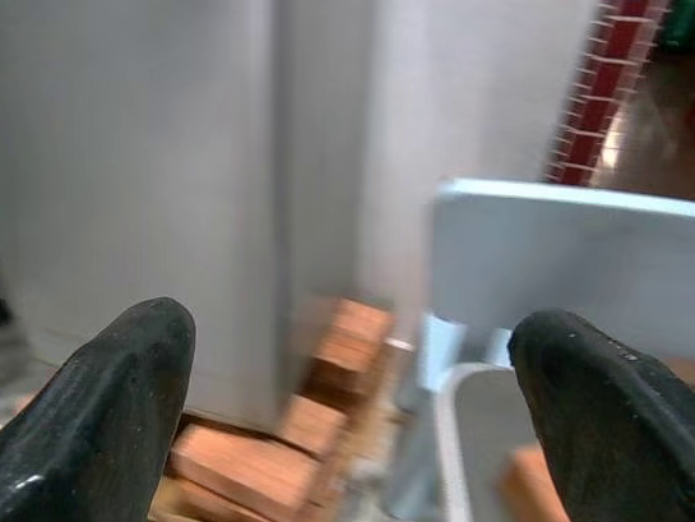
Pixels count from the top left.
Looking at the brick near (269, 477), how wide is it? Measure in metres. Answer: Around 0.090 metres across.
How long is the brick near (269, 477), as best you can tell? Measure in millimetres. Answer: 210 millimetres end to end.
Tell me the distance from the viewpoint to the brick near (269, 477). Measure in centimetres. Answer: 71.8 centimetres.
